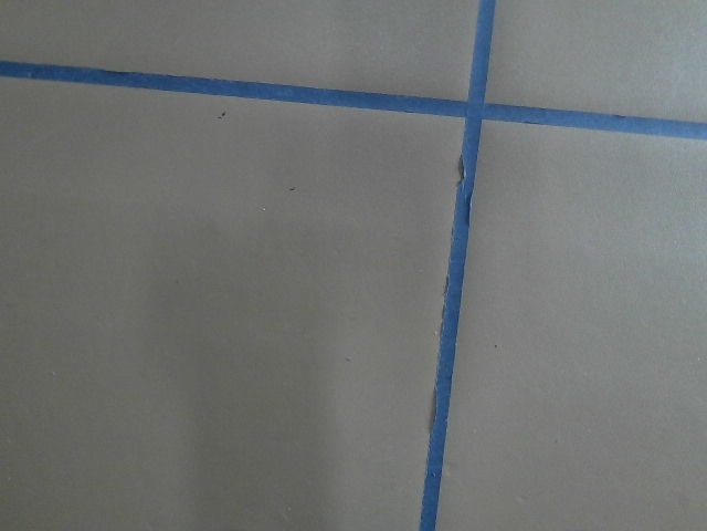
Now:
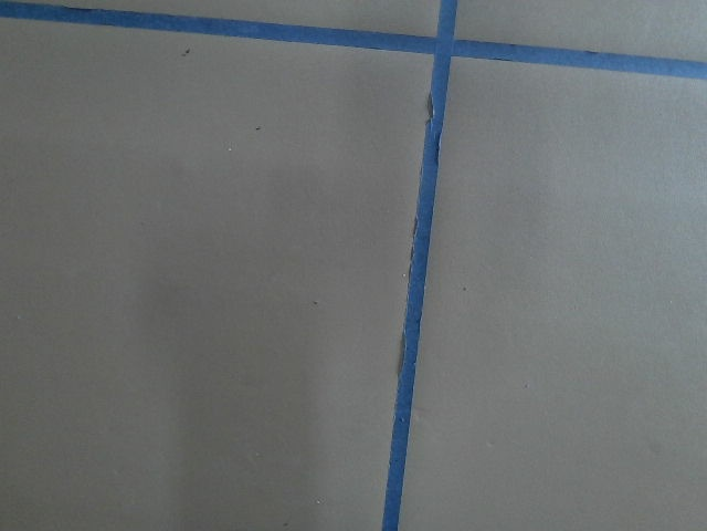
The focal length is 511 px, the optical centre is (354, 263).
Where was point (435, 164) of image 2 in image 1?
[466, 224]
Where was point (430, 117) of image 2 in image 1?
[461, 179]
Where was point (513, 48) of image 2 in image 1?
[542, 111]
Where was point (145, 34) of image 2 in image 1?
[181, 97]
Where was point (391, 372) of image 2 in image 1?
[423, 427]
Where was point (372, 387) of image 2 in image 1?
[404, 443]
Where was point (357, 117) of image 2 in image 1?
[389, 178]
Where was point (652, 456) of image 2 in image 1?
[680, 510]
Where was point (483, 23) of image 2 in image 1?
[513, 88]
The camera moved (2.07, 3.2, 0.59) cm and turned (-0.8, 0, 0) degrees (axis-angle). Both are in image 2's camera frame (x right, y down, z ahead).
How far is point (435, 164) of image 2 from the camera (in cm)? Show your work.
Match in image 1: (466, 224)
Lens distortion: small
Without the rotation = (466, 224) rotated by (0.8, 0, 0) degrees = (466, 217)
Disparity in y = 217 - 164 = 53 px
Pixels from centre = 217 - 263 = -46 px
Depth = (focal length · move down - pixels from centre · move ahead) / disparity = (511 · 3.2 - (-46) · 0.59) / 53 = (1635.2 - (-27.14)) / 53 = 1662.34 / 53 = 31.4 cm
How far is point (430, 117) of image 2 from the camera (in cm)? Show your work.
Match in image 1: (461, 179)
Lens distortion: small
Without the rotation = (461, 179) rotated by (0.8, 0, 0) degrees = (461, 172)
Disparity in y = 172 - 117 = 55 px
Pixels from centre = 172 - 263 = -91 px
Depth = (focal length · move down - pixels from centre · move ahead) / disparity = (511 · 3.2 - (-91) · 0.59) / 55 = (1635.2 - (-53.69)) / 55 = 1688.89 / 55 = 30.7 cm
